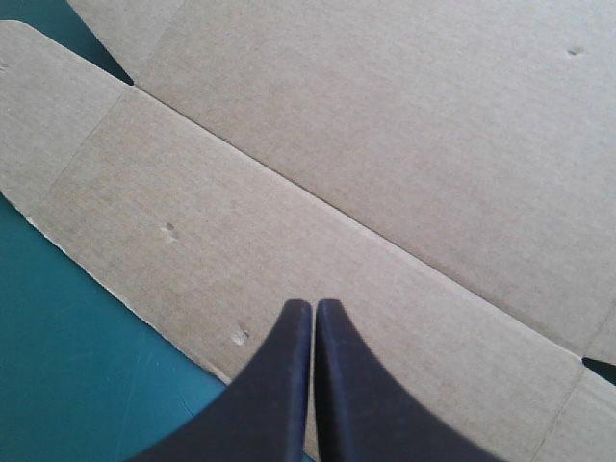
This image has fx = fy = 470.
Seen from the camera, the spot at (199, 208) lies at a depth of 0.253 metres.
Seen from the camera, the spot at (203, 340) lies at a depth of 0.233 metres.
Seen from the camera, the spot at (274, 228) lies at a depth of 0.243 metres.
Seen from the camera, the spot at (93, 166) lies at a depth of 0.270 metres.
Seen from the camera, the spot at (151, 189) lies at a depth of 0.260 metres.
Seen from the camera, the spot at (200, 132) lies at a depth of 0.266 metres.
